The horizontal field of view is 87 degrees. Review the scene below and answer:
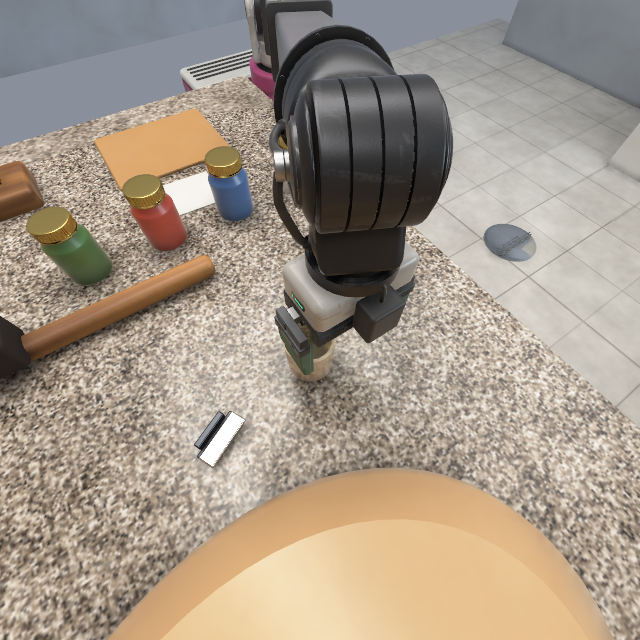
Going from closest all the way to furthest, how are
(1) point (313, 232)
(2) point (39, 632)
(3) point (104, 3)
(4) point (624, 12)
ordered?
(1) point (313, 232) → (2) point (39, 632) → (4) point (624, 12) → (3) point (104, 3)

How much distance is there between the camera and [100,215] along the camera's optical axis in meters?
0.572

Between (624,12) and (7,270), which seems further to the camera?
(624,12)

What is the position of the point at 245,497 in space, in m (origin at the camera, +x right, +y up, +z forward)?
(-0.079, -0.187, 0.357)

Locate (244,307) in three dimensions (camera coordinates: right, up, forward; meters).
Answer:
(-0.107, 0.018, 0.479)

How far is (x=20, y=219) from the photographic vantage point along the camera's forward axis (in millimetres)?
566

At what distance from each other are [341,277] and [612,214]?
2.332 metres

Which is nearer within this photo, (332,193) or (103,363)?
(332,193)

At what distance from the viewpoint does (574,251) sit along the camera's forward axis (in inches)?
67.18

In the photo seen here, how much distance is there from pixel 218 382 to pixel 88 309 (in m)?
0.199

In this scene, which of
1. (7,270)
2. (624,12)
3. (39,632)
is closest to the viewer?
(39,632)

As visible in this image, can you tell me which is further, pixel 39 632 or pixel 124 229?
pixel 124 229

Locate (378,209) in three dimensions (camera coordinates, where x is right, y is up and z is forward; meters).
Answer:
(0.029, 0.054, 0.166)

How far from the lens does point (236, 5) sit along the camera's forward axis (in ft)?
10.049

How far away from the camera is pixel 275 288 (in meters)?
0.496

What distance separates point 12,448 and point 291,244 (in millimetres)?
432

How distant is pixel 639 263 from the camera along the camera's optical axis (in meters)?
1.668

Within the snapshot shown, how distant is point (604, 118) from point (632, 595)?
3096 mm

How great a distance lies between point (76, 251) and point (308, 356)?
37.0 cm

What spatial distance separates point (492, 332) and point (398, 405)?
0.173m

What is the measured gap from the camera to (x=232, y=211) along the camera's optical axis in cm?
54.5

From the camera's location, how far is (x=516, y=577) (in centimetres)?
24.7

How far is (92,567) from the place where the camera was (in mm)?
325
